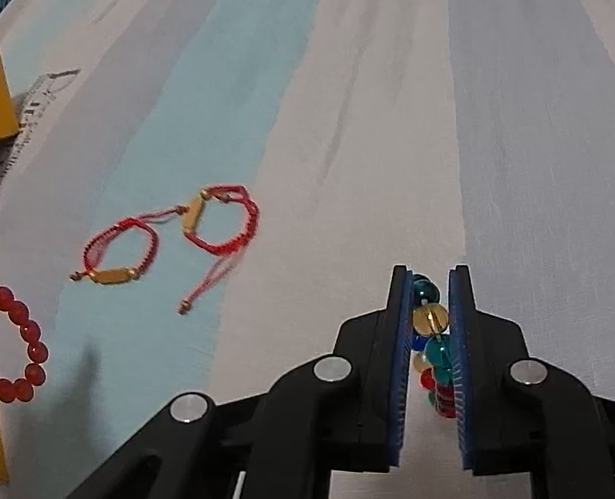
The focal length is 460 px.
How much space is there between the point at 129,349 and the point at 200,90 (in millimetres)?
255

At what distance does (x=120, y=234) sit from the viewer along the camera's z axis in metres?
0.344

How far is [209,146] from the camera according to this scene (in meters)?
0.374

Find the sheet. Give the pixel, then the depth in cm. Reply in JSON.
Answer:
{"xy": [571, 130], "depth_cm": 28.6}

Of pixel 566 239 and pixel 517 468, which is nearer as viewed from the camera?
pixel 517 468

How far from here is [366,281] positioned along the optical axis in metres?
0.271

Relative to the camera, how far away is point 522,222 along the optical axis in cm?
26.1

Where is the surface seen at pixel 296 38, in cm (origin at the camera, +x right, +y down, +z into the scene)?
(-1.9, -21.0, 43.3)

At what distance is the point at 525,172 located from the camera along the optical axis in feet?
0.916

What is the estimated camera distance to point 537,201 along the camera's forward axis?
266 millimetres

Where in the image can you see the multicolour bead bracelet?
(432,338)

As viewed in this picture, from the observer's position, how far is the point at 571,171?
269mm

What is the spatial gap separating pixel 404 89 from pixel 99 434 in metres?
0.347

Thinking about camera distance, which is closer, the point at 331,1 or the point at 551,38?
the point at 551,38

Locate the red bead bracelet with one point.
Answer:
(9, 338)

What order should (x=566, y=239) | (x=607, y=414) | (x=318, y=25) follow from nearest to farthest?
(x=607, y=414) < (x=566, y=239) < (x=318, y=25)

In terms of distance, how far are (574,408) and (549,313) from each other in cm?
19.3

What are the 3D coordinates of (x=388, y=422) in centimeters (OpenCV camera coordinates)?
(1.2, 2.8, 7.1)

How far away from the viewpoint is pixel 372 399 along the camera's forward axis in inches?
2.97
